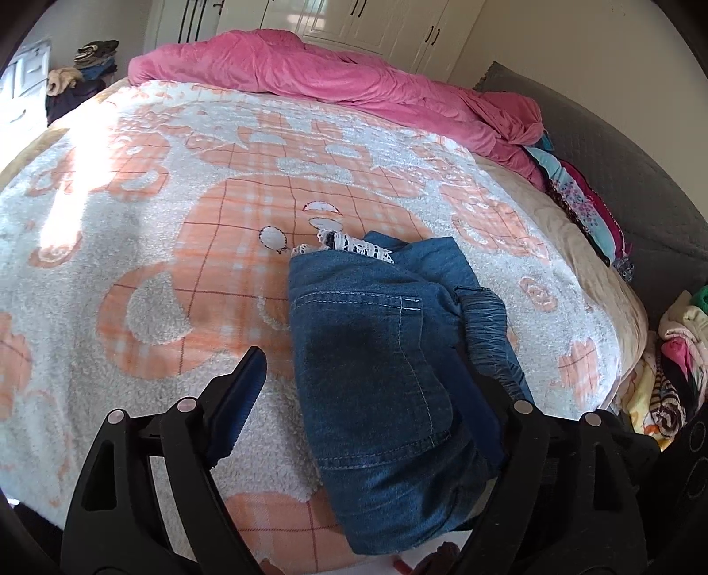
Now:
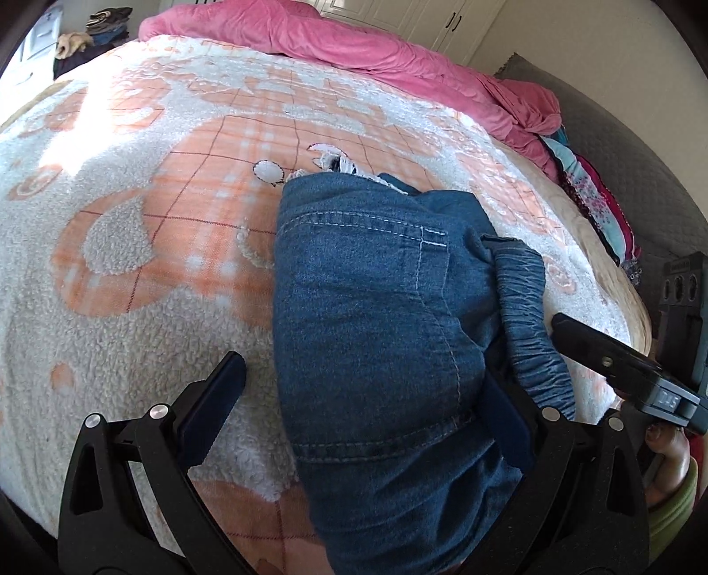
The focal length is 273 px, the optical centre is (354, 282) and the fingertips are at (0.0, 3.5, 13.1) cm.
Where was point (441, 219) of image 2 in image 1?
[416, 287]
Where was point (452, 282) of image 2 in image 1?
[426, 337]
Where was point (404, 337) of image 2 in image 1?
[387, 385]
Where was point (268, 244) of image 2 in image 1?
[282, 310]
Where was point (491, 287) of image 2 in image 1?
[460, 336]
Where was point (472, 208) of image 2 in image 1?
[450, 253]
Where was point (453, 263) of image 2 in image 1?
[427, 323]
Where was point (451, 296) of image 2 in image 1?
[427, 347]
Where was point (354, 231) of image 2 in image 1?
[349, 306]
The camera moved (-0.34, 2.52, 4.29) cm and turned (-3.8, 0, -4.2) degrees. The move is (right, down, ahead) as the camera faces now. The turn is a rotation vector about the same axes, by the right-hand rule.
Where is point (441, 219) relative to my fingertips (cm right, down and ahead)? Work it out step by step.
Match in image 1: (416, 287)
Lens distortion: too large to triangulate
Estimated depth ~ 12.7 cm
Right of the camera ~ 4.3 cm
Down from the camera ~ -3.1 cm
Offset = (right, down, depth) - fingertips = (4.3, -3.1, 12.7) - (0.0, 3.5, 13.1) = (4.3, -6.6, -0.4) cm
Between the fingers? no
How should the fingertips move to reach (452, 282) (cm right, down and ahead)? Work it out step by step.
Match in image 1: (426, 337)
Lens distortion: too large to triangulate
Estimated depth ~ 11.6 cm
Right of the camera = (x - centre x) * depth / focal length = (452 - 354) * 11.6 / 273 = 4.2 cm
Down from the camera = (y - centre y) * depth / focal length = (282 - 282) * 11.6 / 273 = 0.0 cm
Offset = (right, down, depth) - fingertips = (4.2, 0.0, 11.6) - (0.0, 3.5, 13.1) = (4.2, -3.5, -1.5) cm
Between the fingers? no
